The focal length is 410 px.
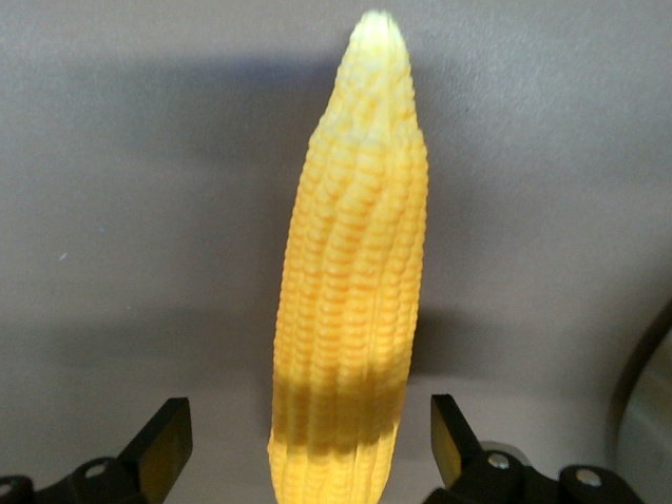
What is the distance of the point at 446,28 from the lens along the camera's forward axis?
128 millimetres

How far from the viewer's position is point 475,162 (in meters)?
0.141

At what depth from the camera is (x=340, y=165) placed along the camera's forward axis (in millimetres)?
111

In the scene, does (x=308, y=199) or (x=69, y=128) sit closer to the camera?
(x=308, y=199)

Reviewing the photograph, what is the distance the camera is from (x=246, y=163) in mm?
149

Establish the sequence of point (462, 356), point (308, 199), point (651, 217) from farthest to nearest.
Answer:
point (462, 356)
point (651, 217)
point (308, 199)

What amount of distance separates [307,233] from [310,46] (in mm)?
63

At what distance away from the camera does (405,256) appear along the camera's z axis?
120 mm

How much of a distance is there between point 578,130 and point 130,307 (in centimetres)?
18.6

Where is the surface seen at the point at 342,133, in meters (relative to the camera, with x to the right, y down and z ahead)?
(0.002, -0.032, 0.111)

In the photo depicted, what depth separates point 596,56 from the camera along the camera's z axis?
0.126 metres

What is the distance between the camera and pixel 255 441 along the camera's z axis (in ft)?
0.645

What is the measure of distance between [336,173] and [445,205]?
54mm

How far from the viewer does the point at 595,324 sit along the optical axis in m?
0.158

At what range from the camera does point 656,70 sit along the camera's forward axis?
126 mm

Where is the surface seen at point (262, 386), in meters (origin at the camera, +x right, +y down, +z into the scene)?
(-0.033, 0.061, 0.184)

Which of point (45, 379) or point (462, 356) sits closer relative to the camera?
point (462, 356)

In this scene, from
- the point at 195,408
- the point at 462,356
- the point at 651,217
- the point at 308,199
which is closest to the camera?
the point at 308,199

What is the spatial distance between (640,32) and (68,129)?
7.70 inches

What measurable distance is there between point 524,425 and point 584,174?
0.111 metres

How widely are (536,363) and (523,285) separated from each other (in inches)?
1.45

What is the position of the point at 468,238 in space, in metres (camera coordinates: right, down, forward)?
(0.049, -0.005, 0.151)
